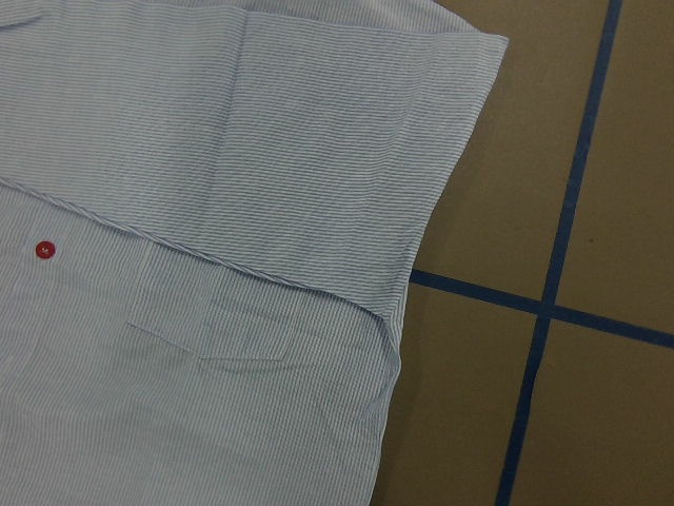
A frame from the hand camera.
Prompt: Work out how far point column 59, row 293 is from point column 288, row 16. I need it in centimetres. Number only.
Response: 26.0

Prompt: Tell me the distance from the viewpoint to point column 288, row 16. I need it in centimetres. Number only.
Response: 36.3

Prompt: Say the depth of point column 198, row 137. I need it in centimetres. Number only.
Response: 35.2

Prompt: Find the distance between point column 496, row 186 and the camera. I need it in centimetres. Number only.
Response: 35.5

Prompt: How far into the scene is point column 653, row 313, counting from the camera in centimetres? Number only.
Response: 35.0

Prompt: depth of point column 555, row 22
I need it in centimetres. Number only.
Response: 36.5

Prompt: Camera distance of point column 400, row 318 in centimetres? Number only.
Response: 33.5

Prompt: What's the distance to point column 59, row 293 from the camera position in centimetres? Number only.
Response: 34.1

